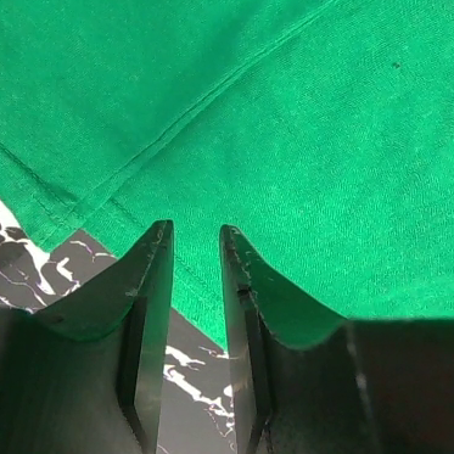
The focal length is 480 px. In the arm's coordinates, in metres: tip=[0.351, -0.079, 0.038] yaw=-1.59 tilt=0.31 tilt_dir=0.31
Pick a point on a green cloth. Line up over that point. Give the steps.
Green cloth: pixel (337, 66)
Where the gripper would land: (205, 185)
Offset right in the picture ~ 0.039 m
Offset up in the picture ~ 0.048 m
Picture right, in the arm's axes = (cos(yaw), sin(yaw)) = (cos(-1.59), sin(-1.59)) = (-0.019, -1.000)
Picture up, in the arm's axes = (-sin(yaw), cos(yaw)) = (1.000, -0.019)
Move = offset right * picture right + offset up * picture up = 0.039 * (-0.019, -1.000) + 0.048 * (1.000, -0.019) = (0.047, -0.040) m
Goal = tip + move = (0.351, -0.079) + (0.047, -0.040) = (0.398, -0.119) m
Distance to move = sqrt(0.047**2 + (-0.040)**2) = 0.062 m
Already lined up (within 0.02 m)? 0.062 >= 0.02, so no
